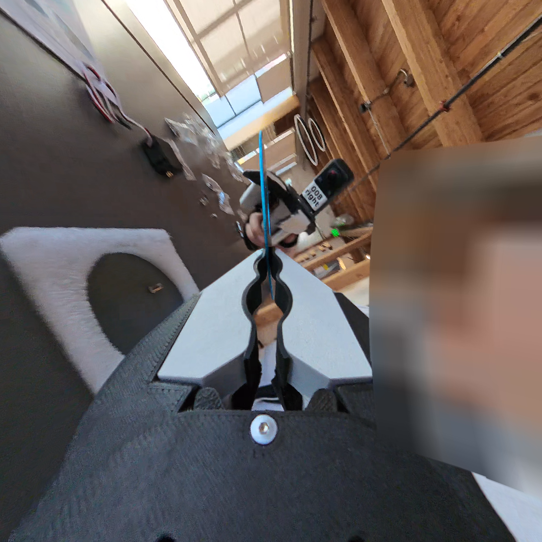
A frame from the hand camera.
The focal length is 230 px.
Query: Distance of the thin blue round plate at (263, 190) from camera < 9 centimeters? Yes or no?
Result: no
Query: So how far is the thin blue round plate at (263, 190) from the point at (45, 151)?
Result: 14.7 centimeters
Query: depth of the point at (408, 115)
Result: 332.9 centimeters
